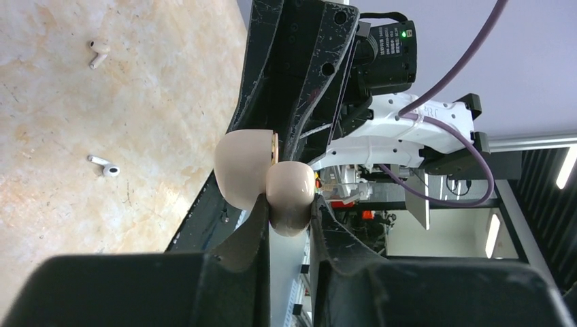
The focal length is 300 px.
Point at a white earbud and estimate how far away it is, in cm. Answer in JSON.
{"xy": [99, 47], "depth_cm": 31.3}
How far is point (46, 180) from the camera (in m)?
0.260
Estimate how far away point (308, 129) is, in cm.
19.8
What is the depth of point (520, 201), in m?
4.208
